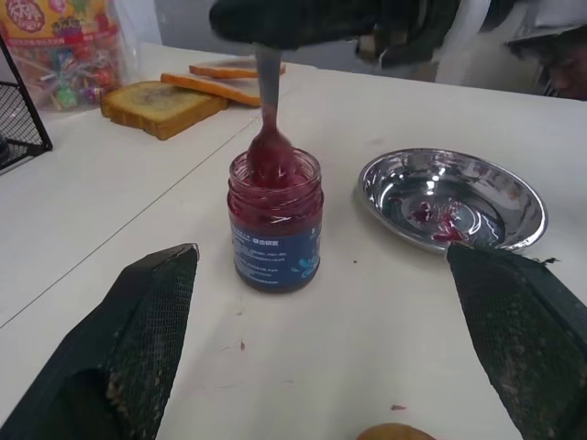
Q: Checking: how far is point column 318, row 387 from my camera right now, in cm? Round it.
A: 19 cm from the camera.
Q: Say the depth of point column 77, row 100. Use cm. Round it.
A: I'd say 47 cm.
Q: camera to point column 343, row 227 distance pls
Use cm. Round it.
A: 29 cm, roughly.
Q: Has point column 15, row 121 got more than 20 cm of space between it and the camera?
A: yes
